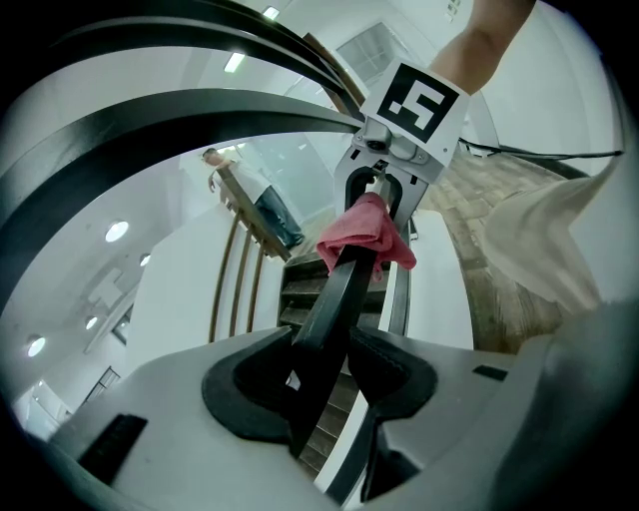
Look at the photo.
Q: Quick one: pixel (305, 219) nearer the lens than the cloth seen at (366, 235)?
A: No.
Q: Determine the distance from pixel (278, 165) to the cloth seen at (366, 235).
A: ~146.4 inches.
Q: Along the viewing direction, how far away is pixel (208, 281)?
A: ~48.1 inches.
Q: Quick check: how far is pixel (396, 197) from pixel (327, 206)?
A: ~129.1 inches.
